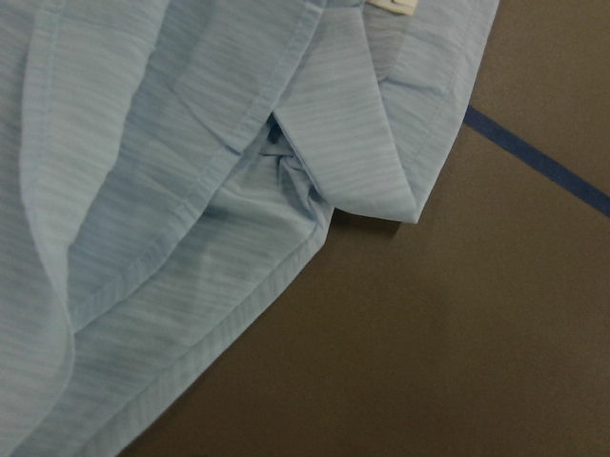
point 396,173 observed depth:
19.5cm
point 595,410 observed depth:
20.7cm
point 406,22 or point 117,208 farther away:
point 406,22
d(point 503,134, point 326,56):
9.5cm
